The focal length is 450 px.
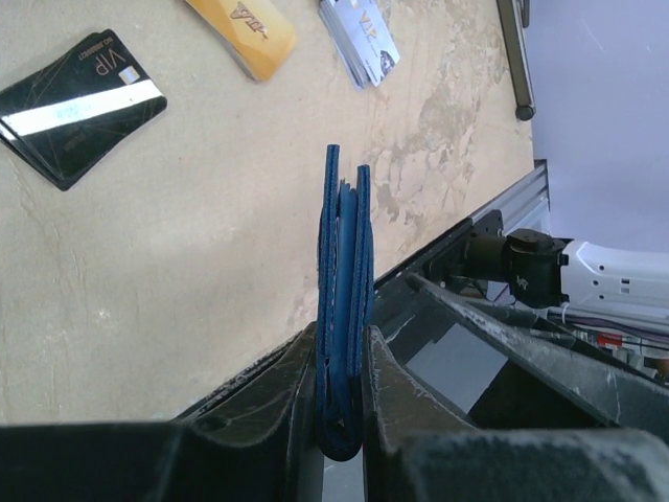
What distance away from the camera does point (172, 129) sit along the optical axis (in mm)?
337

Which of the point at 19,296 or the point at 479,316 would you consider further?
the point at 19,296

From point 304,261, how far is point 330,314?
32.6cm

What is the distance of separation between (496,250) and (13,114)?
504mm

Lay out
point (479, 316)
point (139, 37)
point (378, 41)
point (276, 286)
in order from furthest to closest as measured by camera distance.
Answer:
1. point (378, 41)
2. point (276, 286)
3. point (139, 37)
4. point (479, 316)

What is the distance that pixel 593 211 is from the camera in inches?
29.95

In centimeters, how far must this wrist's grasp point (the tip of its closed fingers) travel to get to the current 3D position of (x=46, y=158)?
22.9

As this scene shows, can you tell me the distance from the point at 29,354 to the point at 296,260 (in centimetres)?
21.3

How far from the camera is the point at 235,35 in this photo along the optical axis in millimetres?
351

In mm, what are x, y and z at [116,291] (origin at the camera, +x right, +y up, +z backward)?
(-150, -28, -322)

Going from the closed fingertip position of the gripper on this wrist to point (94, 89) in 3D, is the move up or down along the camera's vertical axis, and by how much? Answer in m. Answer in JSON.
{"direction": "up", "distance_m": 0.126}

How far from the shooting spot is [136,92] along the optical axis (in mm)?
306

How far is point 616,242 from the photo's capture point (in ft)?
2.473

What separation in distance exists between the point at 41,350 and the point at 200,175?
0.518 feet

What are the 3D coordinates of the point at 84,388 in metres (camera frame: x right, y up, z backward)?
(-0.168, -0.093, -0.314)

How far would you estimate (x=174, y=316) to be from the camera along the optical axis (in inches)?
13.86

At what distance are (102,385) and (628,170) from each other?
769mm

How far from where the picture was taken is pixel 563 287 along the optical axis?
0.499m

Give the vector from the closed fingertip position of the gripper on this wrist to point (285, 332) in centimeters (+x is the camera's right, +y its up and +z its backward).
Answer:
(-4.9, -5.1, -28.1)

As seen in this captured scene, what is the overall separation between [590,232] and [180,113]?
730 mm

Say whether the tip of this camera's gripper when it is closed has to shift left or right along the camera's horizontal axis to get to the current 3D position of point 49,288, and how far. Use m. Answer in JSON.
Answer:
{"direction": "left", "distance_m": 0.182}

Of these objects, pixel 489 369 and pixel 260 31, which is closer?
pixel 260 31

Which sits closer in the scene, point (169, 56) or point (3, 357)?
point (3, 357)

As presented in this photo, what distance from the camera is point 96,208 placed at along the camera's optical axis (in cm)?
30.9

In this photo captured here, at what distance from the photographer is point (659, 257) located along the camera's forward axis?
1.468 ft

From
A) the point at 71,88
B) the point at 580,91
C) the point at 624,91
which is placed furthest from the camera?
the point at 580,91

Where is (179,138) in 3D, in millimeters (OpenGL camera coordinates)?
(-114, 83, -341)
